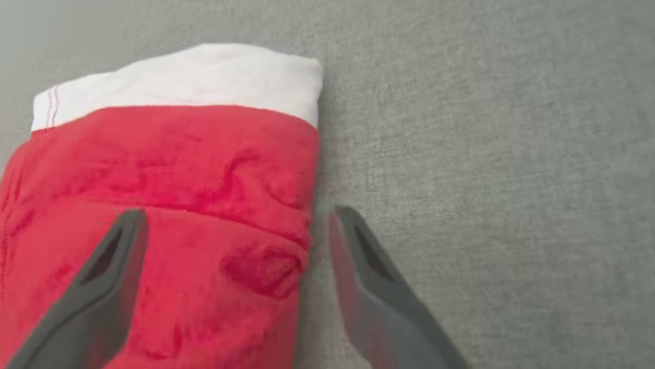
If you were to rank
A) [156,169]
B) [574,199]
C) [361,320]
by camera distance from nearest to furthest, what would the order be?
1. [361,320]
2. [574,199]
3. [156,169]

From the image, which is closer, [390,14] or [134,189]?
[134,189]

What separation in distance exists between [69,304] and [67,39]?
1.215 feet

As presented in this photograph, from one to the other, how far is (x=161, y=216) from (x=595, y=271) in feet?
0.413

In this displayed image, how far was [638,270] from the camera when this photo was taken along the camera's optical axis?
0.123 meters

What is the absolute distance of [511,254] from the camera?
5.36 inches

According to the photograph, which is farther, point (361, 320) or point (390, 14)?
point (390, 14)

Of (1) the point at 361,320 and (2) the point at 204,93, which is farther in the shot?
(2) the point at 204,93

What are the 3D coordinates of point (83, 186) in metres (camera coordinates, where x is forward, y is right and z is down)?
(0.167, -0.098, 0.001)

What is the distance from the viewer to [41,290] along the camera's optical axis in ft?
0.529

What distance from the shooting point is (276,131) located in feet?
0.508

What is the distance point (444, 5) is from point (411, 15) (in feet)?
0.039

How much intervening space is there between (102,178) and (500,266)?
0.141 meters

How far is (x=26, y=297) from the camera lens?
16.4 centimetres

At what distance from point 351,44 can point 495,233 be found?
0.300 feet

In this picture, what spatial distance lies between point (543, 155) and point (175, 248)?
0.114 m

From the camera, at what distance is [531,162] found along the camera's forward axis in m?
0.141

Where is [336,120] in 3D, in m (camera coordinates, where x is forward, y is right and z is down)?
(0.177, 0.003, -0.025)

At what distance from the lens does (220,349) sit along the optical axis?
13.4 cm

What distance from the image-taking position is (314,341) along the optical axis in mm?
157

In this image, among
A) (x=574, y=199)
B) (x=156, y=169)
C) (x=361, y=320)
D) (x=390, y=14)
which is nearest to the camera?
(x=361, y=320)

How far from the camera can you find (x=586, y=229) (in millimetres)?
130

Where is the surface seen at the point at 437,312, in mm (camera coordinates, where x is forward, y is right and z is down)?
(140, 31, 37)
